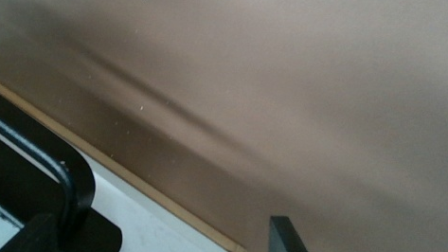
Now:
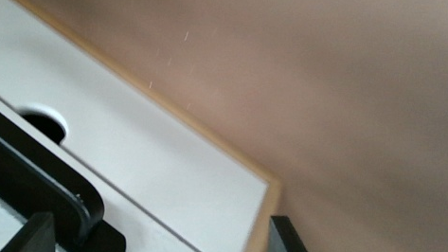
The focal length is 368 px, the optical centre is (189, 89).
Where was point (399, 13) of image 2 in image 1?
[333, 79]
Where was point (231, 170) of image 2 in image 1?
[192, 240]
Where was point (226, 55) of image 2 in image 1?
[180, 125]
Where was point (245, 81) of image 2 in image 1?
[201, 150]
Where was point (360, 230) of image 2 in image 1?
out of view
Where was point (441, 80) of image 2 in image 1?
[382, 140]
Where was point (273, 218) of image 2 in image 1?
on the gripper
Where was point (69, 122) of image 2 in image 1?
hidden
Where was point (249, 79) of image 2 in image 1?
[204, 147]
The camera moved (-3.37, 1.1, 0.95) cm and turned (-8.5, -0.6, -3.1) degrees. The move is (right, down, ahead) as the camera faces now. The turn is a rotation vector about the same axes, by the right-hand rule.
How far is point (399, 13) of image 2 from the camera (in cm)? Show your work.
Match in image 1: (333, 79)
Lens distortion: small
With the camera's turn undone = (333, 79) rotated by (8.5, 0.6, 3.1) degrees = (341, 32)
Shift in x = 341 - 399 = -58 px
Pixels from centre = 341 - 189 = 152 px
Depth = (focal length * move right - pixels from centre * move ahead) / shift = (368 * (-3.37) - 152 * 0.95) / (-58) = (-1240.16 - 144.4) / (-58) = -1384.56 / (-58) = 23.9 cm
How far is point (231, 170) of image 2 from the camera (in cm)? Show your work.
Match in image 1: (192, 240)
Lens distortion: small
With the camera's turn undone = (192, 240) rotated by (8.5, 0.6, 3.1) degrees = (189, 180)
Shift in x = 189 - 231 = -42 px
Pixels from centre = 189 - 189 = 0 px
Depth = (focal length * move right - pixels from centre * move ahead) / shift = (368 * (-3.37) - 0 * 0.95) / (-42) = (-1240.16 - 0) / (-42) = -1240.16 / (-42) = 29.5 cm
